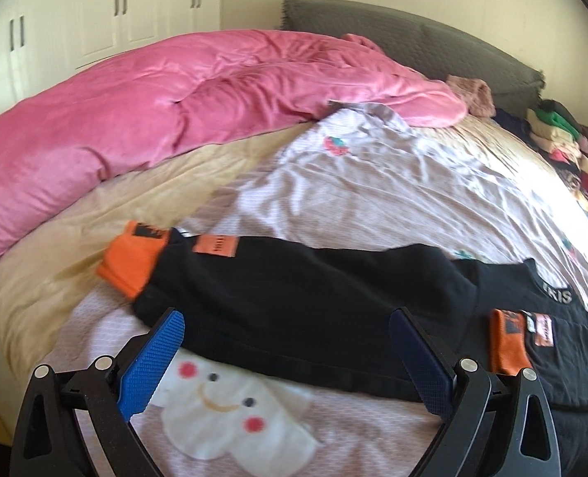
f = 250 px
Which is closer to the camera if you compare pixel column 93, row 104 and pixel column 492, row 333? Use a full sentence.
Of pixel column 93, row 104 and pixel column 492, row 333, the lower depth value goes to pixel column 492, row 333.
Tell which is farther away: pixel column 441, row 88 or pixel column 397, row 412. Use a full sentence.
Comparing how far pixel column 441, row 88 and pixel column 397, row 412 are from the camera, the farther is pixel column 441, row 88.
Which sits in front relative to the camera, pixel column 431, row 405 or pixel column 161, row 419? Use a full sentence.
Out of pixel column 431, row 405 and pixel column 161, row 419, closest to the camera is pixel column 431, row 405.
How far does pixel column 337, row 256 lie from the point of view of this shot (meters)? Tell me briefly.
From the lens, pixel column 337, row 256 is about 0.239m away.
